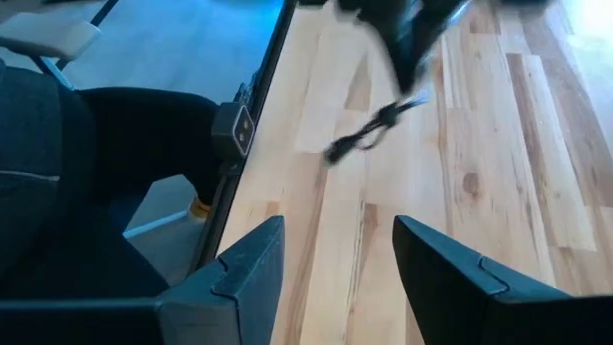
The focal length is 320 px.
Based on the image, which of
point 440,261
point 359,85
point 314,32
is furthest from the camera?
point 314,32

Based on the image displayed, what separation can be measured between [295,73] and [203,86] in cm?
133.6

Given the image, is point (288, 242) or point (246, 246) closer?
point (246, 246)

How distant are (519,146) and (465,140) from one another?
0.197 ft

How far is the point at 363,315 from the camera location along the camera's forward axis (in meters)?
0.29

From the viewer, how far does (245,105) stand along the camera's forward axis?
38.8cm

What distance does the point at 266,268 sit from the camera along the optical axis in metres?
0.08

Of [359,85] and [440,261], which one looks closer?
[440,261]

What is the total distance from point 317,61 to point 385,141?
163 mm

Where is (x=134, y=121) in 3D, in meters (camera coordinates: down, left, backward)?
(-0.087, 0.291, -0.548)

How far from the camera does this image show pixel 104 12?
2.06m

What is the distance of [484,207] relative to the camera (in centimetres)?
32.9

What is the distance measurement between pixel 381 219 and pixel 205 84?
153.4cm

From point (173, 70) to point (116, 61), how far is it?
36.4cm

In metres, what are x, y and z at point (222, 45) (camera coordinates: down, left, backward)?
(-0.711, 0.468, -1.810)

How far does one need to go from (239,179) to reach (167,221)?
914mm

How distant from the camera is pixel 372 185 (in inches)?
13.79

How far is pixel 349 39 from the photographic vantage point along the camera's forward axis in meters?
0.48

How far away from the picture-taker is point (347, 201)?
1.123 feet

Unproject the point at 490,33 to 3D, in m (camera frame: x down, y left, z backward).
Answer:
(-0.206, -0.273, -0.468)

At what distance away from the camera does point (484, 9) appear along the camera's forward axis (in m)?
0.50

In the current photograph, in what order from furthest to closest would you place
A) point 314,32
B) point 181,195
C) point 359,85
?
1. point 181,195
2. point 314,32
3. point 359,85

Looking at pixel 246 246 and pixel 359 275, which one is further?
pixel 359 275
